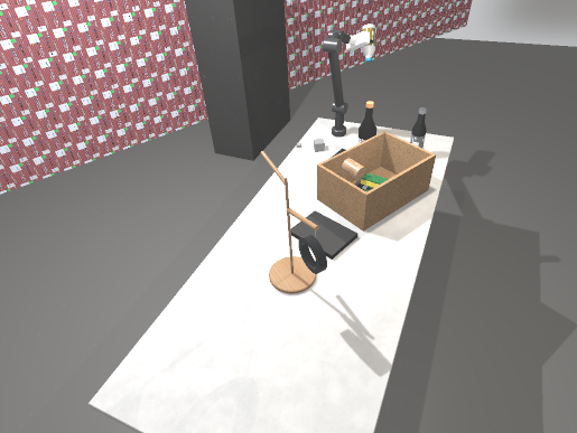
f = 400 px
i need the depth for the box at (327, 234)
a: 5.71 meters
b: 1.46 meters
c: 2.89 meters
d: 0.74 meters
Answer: b
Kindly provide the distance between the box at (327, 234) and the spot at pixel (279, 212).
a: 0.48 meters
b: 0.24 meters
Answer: b
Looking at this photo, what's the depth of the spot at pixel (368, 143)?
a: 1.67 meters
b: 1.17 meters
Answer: a
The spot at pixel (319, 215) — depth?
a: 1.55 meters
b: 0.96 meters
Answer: a
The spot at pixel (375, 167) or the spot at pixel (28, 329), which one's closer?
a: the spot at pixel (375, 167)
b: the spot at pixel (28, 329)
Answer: a
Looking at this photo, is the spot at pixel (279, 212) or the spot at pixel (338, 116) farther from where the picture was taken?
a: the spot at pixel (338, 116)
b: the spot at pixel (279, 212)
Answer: a
